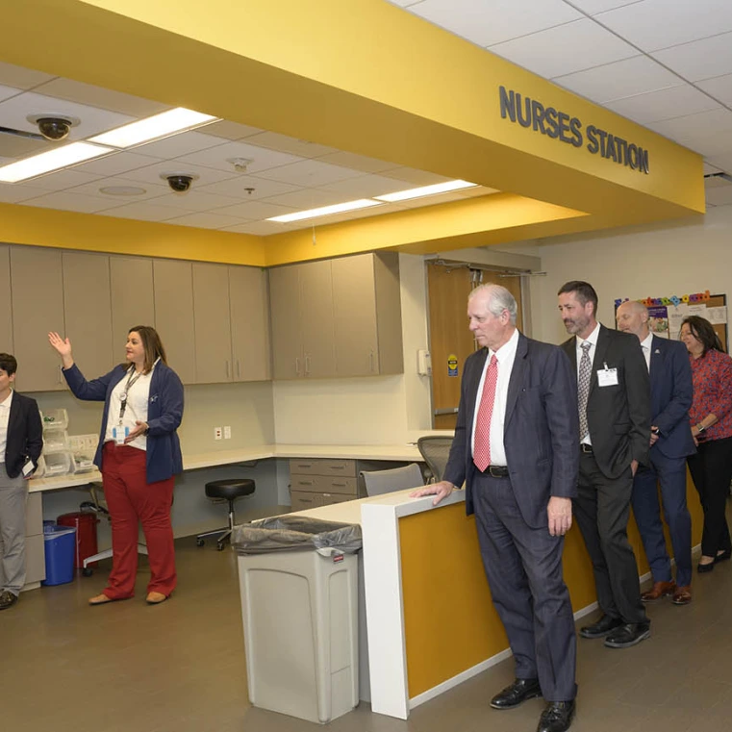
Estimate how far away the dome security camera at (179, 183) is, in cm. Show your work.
Edge pixels: (161, 178), (194, 178)
Actual size ≈ 23.2 cm
Size in the image = 194 - 161 = 33 px
Focal length ≈ 840 px
Distance from the camera = focal length · actual size / size in the image = 840 · 23.2 / 33 = 590.5 cm
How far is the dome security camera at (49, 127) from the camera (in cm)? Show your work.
Edge pixels: (26, 119), (78, 124)
Actual size ≈ 28.3 cm
Size in the image = √((78 - 26)² + (124 - 119)²) = 52 px
Distance from the camera = focal length · actual size / size in the image = 840 · 28.3 / 52 = 457.2 cm
